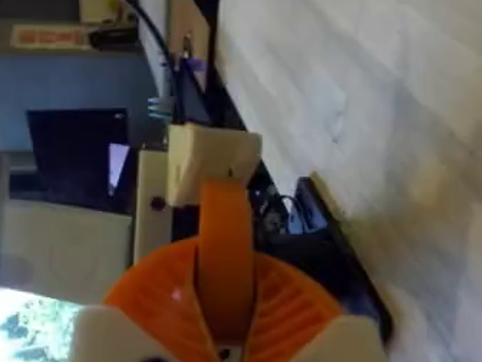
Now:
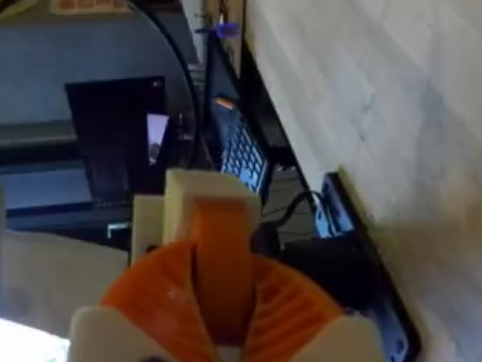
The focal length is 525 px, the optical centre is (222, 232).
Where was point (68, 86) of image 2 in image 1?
[30, 114]
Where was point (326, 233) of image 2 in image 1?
[299, 232]
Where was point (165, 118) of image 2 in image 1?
[126, 148]
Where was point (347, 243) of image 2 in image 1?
[321, 239]
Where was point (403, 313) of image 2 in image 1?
[375, 296]
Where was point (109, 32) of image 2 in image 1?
[71, 67]
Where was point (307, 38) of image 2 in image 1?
[281, 56]
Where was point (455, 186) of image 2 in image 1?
[424, 169]
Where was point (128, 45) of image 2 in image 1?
[89, 80]
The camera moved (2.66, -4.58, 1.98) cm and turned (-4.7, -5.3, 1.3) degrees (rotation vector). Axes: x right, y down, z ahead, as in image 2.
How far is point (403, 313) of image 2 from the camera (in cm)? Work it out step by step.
Same point in image 1: (375, 296)
Lens distortion: small
Corrected for the turn = (375, 296) rotated by (4.7, 5.3, -1.3) degrees = (429, 250)
Shift in y = 250 − 313 = -63 px
Pixels from centre = 250 − 232 = 18 px
Depth = (focal length × move down − pixels from centre × move ahead) / shift = (525 × (-4.58) − 18 × 1.98) / (-63) = (-2404.5 − 35.64) / (-63) = -2440.14 / (-63) = 38.7 cm
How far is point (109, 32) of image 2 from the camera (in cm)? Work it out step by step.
Same point in image 1: (71, 67)
Lens distortion: small
Corrected for the turn = (71, 67) rotated by (4.7, 5.3, -1.3) degrees = (115, 26)
Shift in x = 115 − 109 = 6 px, too small to triangulate
Depth ≈ 304.0 cm
